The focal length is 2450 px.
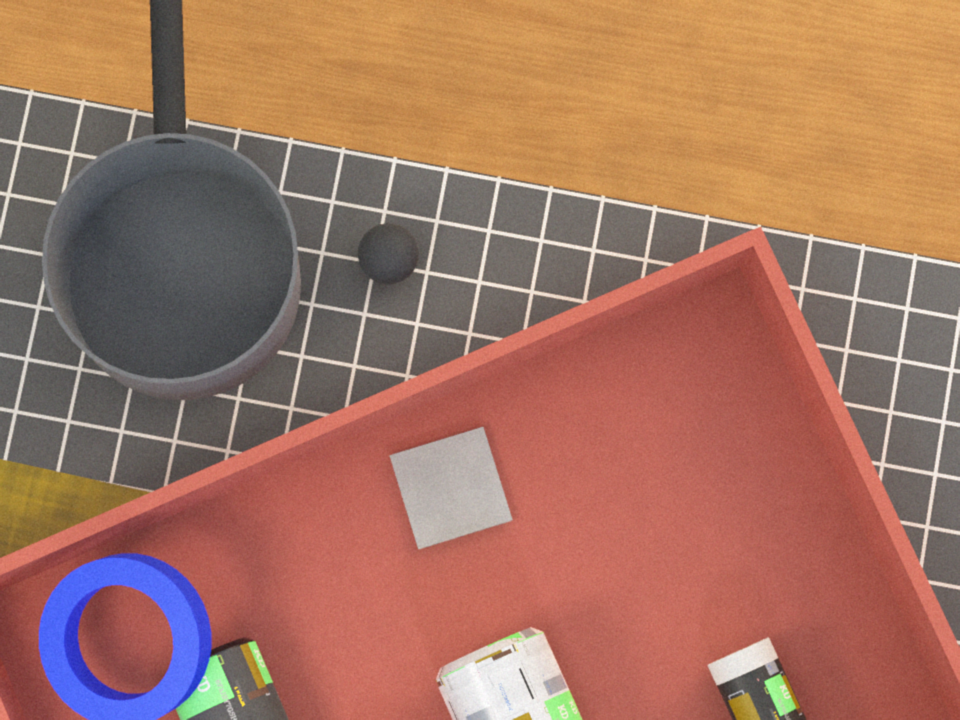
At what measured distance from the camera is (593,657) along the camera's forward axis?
5.538 ft

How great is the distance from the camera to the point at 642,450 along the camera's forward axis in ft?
5.616

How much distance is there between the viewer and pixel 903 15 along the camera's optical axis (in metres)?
2.551

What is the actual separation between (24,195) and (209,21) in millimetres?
833

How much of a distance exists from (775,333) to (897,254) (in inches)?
4.33

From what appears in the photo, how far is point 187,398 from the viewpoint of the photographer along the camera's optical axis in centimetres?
170.4

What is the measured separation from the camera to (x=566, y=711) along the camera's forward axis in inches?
63.67

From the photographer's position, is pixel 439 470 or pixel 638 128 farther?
pixel 638 128

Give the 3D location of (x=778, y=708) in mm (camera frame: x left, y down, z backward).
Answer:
(-200, 233, -1641)

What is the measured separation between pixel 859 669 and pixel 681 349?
0.831 feet

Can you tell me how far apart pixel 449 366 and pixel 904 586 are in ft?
1.120

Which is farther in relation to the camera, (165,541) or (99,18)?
(99,18)

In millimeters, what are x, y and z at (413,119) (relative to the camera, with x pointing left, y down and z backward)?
(68, -247, -2520)

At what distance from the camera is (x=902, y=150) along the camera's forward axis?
2527 mm

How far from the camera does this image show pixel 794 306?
1657 mm

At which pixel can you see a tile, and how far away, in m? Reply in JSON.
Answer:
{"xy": [450, 488], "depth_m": 1.698}

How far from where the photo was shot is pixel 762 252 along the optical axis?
5.455 ft

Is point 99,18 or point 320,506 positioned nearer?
point 320,506
